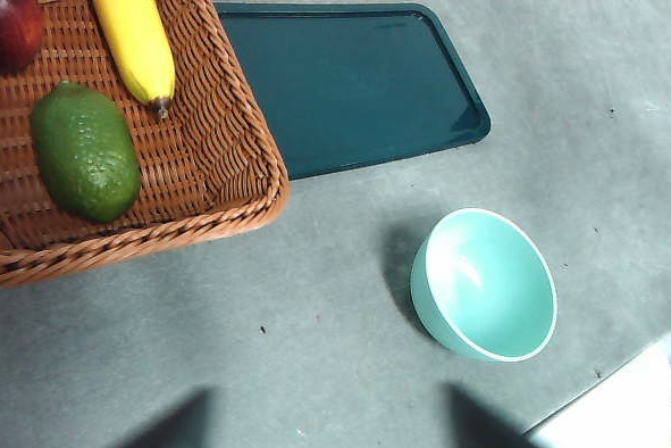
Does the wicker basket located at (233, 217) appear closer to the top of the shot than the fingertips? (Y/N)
Y
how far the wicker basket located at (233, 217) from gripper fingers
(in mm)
207 mm
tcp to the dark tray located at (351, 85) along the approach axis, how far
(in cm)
39.6 cm
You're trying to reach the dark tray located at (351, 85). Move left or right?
right
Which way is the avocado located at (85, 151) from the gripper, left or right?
left
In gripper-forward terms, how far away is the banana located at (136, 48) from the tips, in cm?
26.1 cm
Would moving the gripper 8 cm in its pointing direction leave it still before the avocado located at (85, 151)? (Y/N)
Y
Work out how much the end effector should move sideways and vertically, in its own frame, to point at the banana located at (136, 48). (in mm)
127 mm left, then 90 mm up
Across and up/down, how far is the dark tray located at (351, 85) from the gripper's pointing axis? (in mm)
17 mm right, then 66 mm up
